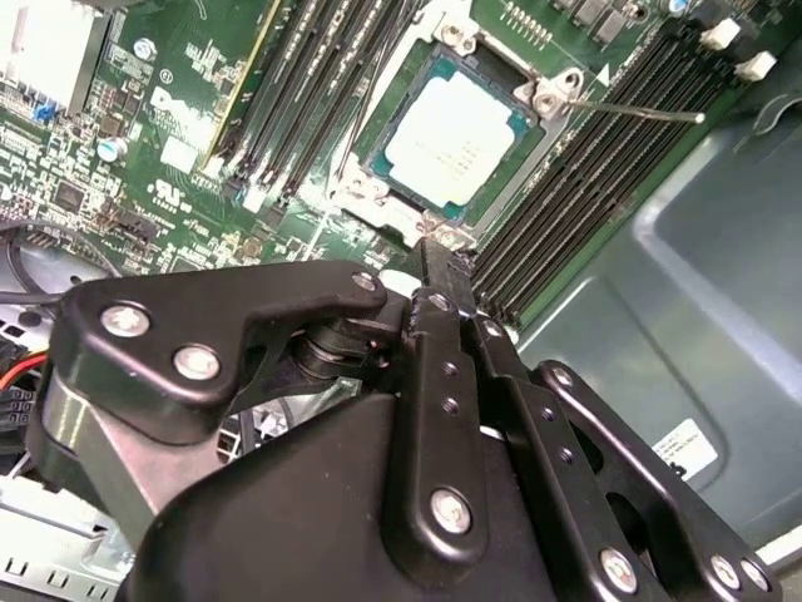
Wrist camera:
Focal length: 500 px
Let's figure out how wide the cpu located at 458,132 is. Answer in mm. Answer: 43
